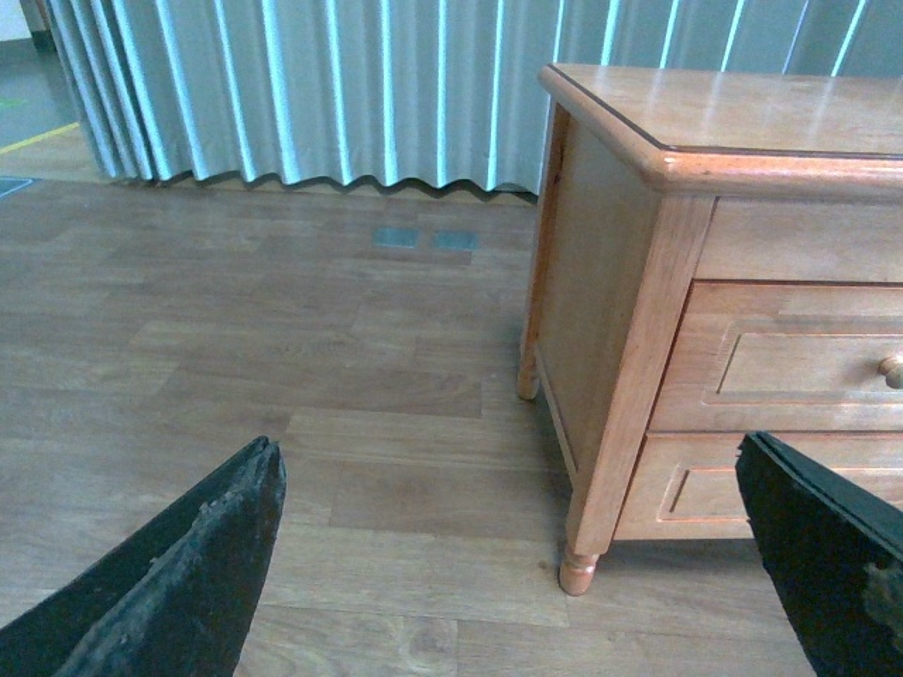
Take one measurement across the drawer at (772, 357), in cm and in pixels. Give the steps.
Real size ≈ 18.5 cm
Edges: (672, 357), (886, 357)
Size in pixels = 886 − 672 = 214 px
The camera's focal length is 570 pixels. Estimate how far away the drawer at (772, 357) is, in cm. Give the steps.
Depth = focal length × real size ÷ size in pixels = 570 × 18.5 ÷ 214 = 49.3 cm
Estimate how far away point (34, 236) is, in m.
1.591
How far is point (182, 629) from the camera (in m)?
0.069
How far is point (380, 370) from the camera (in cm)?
106.3
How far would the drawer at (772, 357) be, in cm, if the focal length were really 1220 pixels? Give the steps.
Depth = focal length × real size ÷ size in pixels = 1220 × 18.5 ÷ 214 = 105.5 cm
